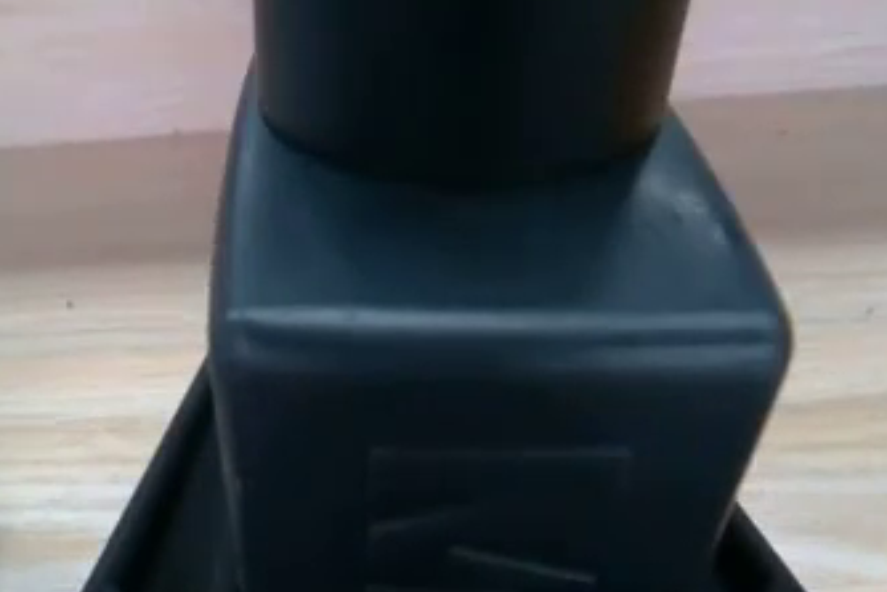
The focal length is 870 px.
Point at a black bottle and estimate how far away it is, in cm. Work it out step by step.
Position in the image: (503, 325)
Edges: (211, 338), (787, 338)
Span in pixels = 787 - 211 = 576 px
Real span ≈ 3.6 cm
Distance = focal length · real span / span in pixels = 870 · 3.6 / 576 = 5.4 cm
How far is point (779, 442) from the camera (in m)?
0.223
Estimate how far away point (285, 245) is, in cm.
5.8
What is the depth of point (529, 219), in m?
0.060
